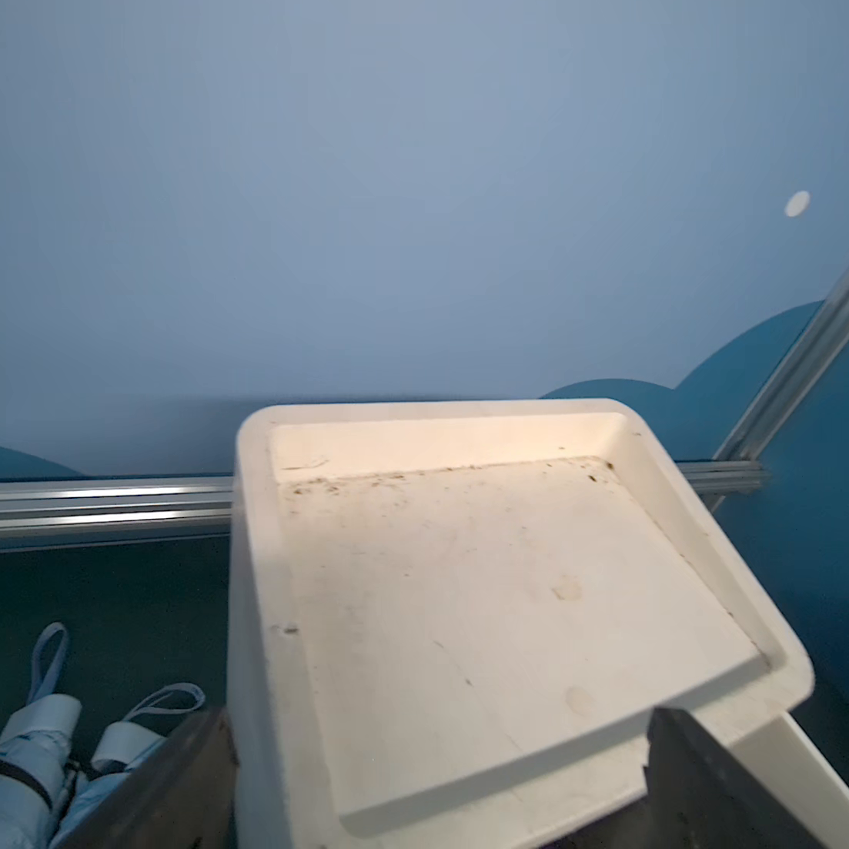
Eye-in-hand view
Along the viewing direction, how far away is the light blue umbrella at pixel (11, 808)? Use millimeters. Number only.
296
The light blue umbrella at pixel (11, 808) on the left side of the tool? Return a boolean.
true
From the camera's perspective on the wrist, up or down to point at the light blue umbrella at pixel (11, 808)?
down
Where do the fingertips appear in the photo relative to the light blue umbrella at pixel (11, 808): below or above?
above
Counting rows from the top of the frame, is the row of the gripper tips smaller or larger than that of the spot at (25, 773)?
smaller
